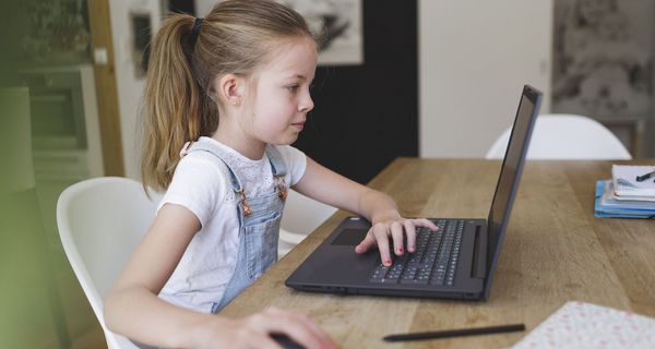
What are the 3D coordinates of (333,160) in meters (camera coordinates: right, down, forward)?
(0.04, -0.10, 4.53)

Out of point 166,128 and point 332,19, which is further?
point 332,19

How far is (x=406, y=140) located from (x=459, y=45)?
0.74 m

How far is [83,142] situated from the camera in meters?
2.75

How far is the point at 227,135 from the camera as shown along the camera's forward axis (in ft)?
3.86

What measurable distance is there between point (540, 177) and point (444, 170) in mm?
274

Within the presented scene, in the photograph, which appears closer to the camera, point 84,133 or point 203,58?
point 203,58

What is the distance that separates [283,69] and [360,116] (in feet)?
10.9

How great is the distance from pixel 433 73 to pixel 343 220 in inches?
116

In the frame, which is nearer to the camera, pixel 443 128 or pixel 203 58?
pixel 203 58

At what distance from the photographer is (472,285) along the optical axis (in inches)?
32.2

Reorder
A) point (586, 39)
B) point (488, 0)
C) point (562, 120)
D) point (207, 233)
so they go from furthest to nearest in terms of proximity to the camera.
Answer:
point (586, 39), point (488, 0), point (562, 120), point (207, 233)

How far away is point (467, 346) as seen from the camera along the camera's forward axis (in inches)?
27.4

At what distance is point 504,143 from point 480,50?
197 cm

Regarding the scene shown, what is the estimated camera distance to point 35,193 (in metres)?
2.02

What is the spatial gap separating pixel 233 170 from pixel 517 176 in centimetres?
53

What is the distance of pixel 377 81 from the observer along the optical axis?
4320mm

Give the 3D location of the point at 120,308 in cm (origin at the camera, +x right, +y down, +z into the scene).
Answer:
(-26, 17, 79)

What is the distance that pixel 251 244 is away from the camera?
3.78 feet

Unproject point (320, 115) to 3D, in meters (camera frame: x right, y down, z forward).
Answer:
(-0.05, -0.42, 4.46)

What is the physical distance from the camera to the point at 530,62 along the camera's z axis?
12.7 ft

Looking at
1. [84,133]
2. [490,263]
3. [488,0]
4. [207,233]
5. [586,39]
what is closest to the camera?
[490,263]

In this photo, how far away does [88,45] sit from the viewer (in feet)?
9.42
